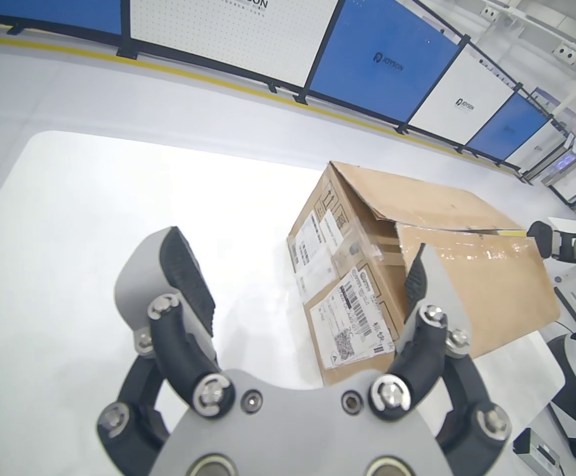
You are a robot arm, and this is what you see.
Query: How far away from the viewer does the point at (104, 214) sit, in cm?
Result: 32.3 centimetres
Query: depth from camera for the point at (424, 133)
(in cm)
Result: 308.6 centimetres
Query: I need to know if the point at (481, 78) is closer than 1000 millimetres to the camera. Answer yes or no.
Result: no
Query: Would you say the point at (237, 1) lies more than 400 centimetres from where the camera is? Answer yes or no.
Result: no
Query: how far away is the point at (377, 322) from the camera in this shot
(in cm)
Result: 21.0 centimetres
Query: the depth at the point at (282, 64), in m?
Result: 2.059 metres
